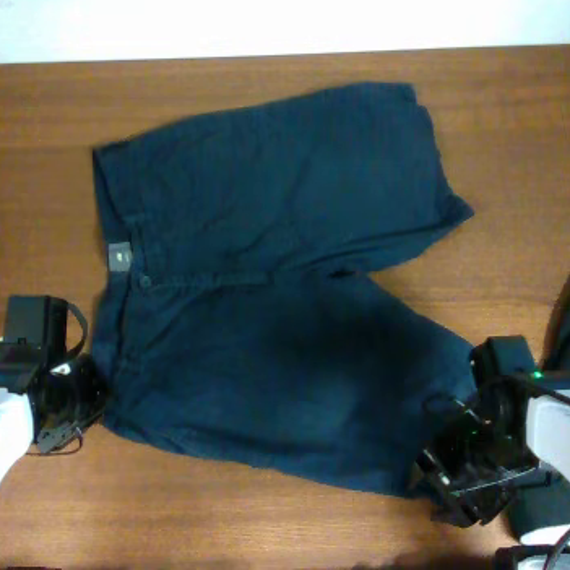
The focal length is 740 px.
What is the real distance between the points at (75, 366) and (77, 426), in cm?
6.6
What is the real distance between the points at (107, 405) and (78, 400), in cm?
3.9
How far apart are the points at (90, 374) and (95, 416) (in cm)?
4.6
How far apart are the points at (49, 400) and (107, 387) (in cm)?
16.1
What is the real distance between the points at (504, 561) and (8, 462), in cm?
47.4
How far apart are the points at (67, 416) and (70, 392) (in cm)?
2.4
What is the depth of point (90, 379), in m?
0.806
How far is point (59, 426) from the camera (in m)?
0.753
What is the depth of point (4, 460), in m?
0.576
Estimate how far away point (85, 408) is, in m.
0.785
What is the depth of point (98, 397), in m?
0.800
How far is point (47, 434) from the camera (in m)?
0.799
